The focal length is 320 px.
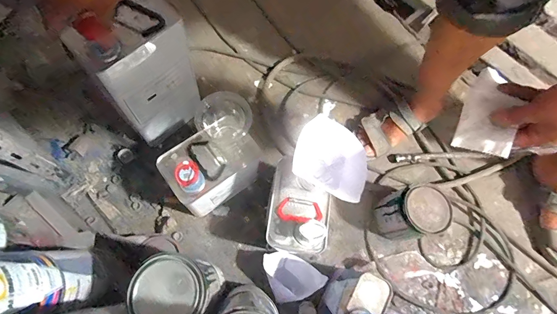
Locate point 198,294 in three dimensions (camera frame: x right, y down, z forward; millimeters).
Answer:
(-110, 187, 422)

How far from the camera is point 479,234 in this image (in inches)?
29.23

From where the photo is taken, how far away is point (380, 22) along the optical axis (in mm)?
950

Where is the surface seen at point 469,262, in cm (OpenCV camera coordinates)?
(43.6, 24.1, 72.8)

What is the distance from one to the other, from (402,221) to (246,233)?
33.2 centimetres

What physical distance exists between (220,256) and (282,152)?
0.920 feet

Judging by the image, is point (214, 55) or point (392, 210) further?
point (214, 55)

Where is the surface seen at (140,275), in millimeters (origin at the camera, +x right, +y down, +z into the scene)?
(-188, 162, 422)

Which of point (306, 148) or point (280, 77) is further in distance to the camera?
point (280, 77)

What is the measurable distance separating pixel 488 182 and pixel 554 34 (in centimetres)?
57.3

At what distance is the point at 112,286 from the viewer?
1.959 ft

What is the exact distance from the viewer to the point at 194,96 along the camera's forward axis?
72.1cm

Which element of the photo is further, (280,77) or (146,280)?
(280,77)

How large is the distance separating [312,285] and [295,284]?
0.04 m

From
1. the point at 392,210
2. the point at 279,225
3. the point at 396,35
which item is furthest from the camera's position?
the point at 396,35

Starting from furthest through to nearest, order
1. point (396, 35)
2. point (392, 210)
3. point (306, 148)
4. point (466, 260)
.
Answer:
point (396, 35) > point (466, 260) > point (392, 210) > point (306, 148)

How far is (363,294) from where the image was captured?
0.52 meters

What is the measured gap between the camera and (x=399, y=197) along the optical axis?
654 mm

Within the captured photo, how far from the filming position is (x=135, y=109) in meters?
0.59

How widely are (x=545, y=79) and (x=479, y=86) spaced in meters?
0.63

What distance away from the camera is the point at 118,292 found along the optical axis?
1.937 ft

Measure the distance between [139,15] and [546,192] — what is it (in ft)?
3.00

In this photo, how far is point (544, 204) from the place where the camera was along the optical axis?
73.3cm
